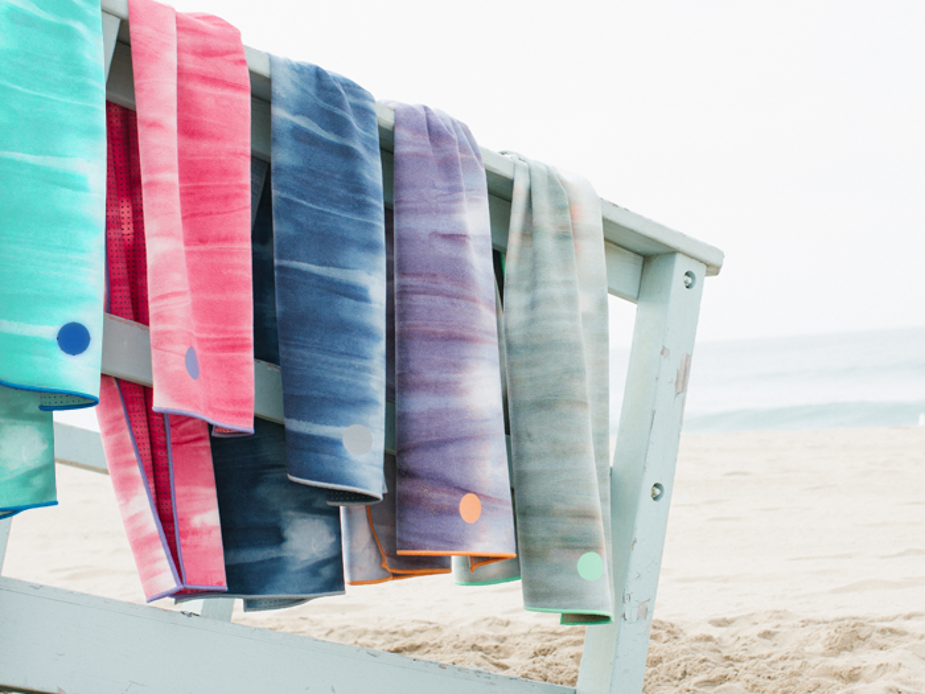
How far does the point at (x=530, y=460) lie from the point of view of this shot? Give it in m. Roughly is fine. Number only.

1.9

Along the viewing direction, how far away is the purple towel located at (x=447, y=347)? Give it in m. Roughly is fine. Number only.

1.8

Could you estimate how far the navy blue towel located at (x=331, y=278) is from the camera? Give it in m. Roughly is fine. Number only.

1.7

